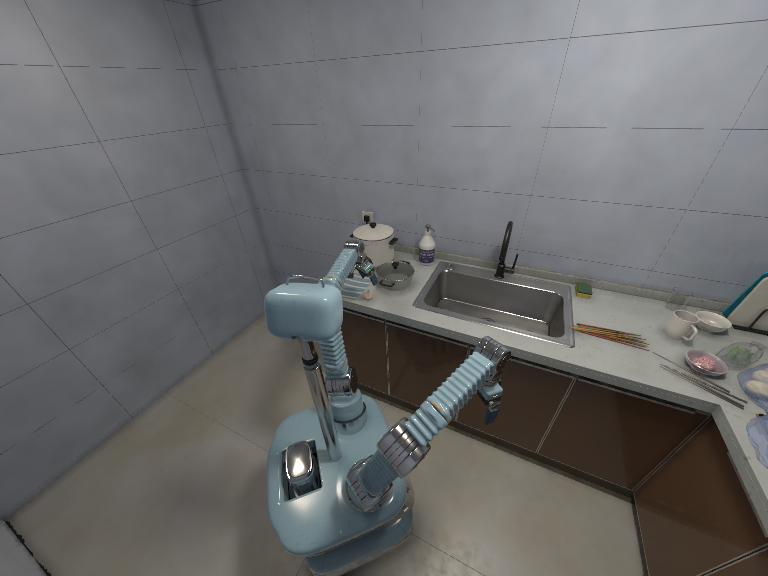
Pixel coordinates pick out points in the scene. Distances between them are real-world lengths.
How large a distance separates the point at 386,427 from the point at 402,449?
653mm

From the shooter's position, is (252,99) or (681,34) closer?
(681,34)

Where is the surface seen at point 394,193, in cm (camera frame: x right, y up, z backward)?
(6.4, 57.4, -176.6)

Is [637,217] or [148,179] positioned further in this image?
[148,179]

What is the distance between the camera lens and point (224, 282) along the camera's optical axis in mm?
2275

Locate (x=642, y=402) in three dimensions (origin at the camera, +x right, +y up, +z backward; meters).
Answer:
(1.000, -0.443, -1.125)

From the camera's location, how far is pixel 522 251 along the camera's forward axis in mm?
1614

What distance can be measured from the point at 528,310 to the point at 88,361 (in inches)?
96.73

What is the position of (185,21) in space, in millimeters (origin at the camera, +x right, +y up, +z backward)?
(-1138, 1528, -1668)

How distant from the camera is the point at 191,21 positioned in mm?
1695

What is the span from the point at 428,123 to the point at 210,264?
1767 mm

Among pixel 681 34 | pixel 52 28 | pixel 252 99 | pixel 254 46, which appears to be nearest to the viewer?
pixel 681 34

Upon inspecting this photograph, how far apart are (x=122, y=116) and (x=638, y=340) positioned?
2.679m

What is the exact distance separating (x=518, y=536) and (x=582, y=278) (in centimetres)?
128.0

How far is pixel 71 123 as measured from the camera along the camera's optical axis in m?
1.355

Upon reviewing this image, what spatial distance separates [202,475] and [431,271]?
170.5cm

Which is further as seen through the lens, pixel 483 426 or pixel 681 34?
pixel 483 426

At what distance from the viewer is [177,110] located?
173.0cm

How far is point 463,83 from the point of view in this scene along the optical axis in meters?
1.330

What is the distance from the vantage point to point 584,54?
1117mm

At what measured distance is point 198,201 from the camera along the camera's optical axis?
1.958 meters

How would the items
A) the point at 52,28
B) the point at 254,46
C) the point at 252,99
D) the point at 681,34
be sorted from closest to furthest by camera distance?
the point at 681,34 → the point at 52,28 → the point at 254,46 → the point at 252,99

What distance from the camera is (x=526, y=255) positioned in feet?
5.302
